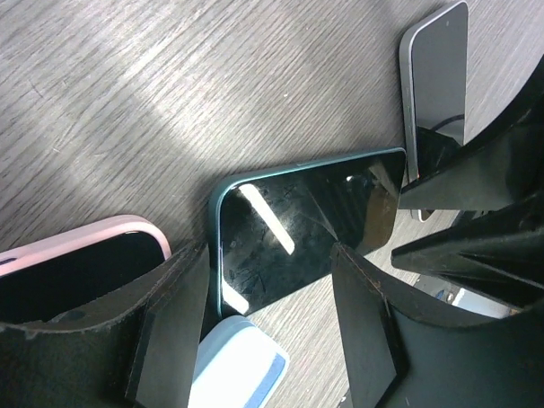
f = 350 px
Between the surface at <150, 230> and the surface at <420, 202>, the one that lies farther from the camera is the surface at <420, 202>.
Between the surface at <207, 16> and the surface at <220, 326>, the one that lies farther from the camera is the surface at <220, 326>.
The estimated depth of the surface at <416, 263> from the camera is 0.201 m.
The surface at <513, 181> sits 0.207 m from the camera.
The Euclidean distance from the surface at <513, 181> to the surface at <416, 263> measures 0.078 m.
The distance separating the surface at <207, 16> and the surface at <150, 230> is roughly 0.080 m.
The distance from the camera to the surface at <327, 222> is 0.189 m.
